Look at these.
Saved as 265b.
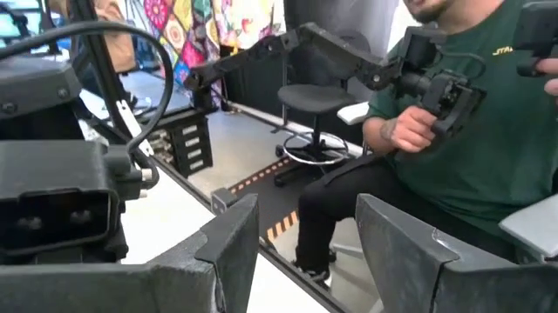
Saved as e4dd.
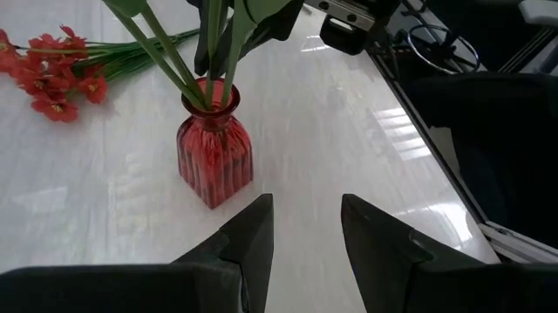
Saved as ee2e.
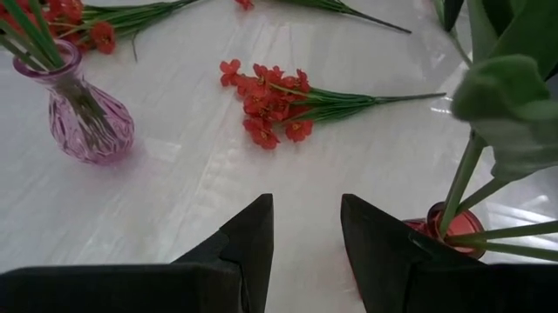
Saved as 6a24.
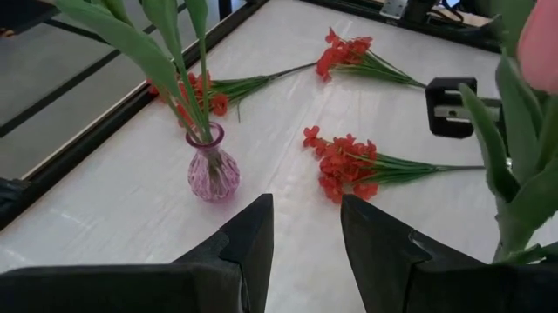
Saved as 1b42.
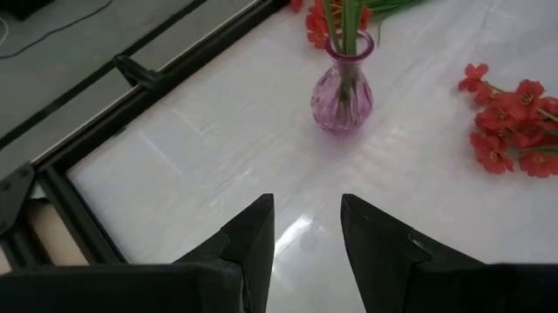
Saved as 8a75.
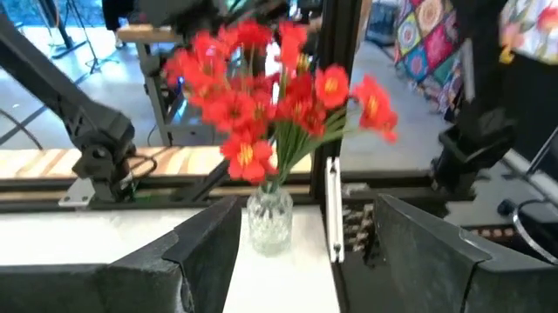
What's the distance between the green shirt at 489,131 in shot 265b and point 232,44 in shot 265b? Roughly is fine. 2.42 meters or so.
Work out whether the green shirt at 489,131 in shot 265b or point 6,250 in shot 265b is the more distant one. I'd go with the green shirt at 489,131 in shot 265b.
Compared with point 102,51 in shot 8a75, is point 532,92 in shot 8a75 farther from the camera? No.
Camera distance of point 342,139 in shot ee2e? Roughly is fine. That's 0.33 meters.
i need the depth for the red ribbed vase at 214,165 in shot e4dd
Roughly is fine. I'd say 0.21 meters.
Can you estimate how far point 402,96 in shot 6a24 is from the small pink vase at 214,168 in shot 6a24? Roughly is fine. About 0.38 meters apart.
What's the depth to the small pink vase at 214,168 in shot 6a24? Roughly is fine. About 0.31 meters.
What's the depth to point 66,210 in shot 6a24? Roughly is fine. I'd estimate 0.34 meters.
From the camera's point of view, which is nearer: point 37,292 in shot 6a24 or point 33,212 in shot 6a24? The nearer one is point 37,292 in shot 6a24.
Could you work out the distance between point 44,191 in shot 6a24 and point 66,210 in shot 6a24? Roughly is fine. Somewhere around 0.04 meters.
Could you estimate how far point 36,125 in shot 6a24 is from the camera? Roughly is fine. 1.40 meters.
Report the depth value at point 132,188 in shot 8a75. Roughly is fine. Looks like 0.50 meters.
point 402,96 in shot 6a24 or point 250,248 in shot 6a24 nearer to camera The nearer one is point 250,248 in shot 6a24.
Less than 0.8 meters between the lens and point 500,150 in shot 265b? Yes.
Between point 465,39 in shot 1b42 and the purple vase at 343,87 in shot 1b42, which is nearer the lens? Going with the purple vase at 343,87 in shot 1b42.
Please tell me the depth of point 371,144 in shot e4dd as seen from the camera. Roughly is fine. Somewhere near 0.33 meters.
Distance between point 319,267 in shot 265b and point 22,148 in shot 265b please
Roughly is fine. Close to 1.11 meters.
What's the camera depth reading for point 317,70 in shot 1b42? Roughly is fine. Approximately 0.35 meters.
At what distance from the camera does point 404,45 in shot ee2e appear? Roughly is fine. Looks like 0.45 meters.
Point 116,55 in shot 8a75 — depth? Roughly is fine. Depth: 3.42 meters.
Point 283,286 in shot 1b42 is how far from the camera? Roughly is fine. I'd say 0.24 meters.
